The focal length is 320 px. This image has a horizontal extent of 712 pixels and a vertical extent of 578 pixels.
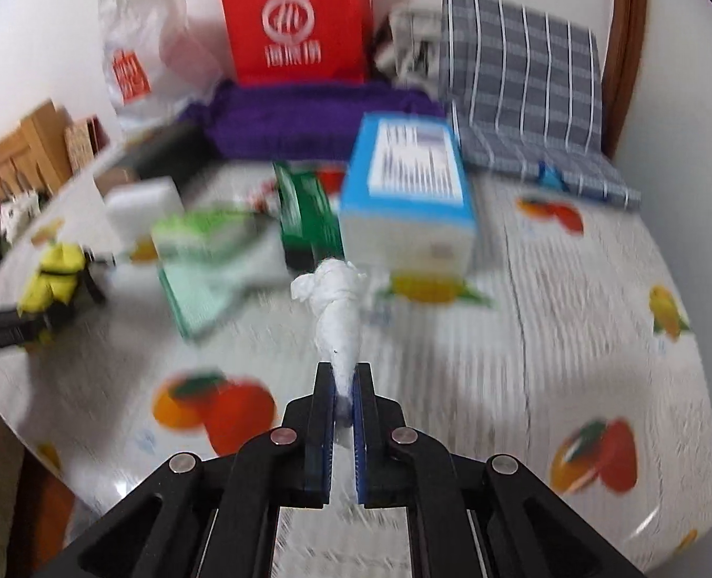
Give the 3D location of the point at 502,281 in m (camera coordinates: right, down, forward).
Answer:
(0.112, -0.005, 0.230)

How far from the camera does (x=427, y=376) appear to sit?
0.603ft

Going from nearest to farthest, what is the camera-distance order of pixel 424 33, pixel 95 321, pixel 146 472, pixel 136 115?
pixel 146 472 → pixel 95 321 → pixel 424 33 → pixel 136 115

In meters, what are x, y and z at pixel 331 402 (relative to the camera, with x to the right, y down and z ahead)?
(-0.007, 0.035, 0.095)

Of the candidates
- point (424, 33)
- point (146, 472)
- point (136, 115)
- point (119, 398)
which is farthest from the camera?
point (136, 115)

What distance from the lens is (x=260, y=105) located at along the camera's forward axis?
0.453 metres

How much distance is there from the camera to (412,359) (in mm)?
191

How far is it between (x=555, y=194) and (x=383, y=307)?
0.842 feet

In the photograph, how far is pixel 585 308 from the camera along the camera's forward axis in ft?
0.693

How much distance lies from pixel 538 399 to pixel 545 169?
0.258 metres

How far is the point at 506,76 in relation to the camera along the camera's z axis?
1.118ft

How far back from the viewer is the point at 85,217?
308 mm

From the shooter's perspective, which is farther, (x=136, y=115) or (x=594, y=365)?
(x=136, y=115)

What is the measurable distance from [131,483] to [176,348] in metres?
0.100

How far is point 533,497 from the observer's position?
52mm

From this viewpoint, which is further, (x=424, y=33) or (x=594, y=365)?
(x=424, y=33)

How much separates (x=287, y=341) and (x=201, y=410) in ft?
0.230

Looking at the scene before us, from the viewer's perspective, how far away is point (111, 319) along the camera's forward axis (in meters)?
0.210

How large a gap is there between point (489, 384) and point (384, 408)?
4.44 inches

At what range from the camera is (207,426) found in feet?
0.537

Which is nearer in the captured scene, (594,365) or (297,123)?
(594,365)

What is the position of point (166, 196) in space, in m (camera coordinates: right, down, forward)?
(-0.162, -0.080, 0.236)

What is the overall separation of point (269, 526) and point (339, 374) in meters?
0.075
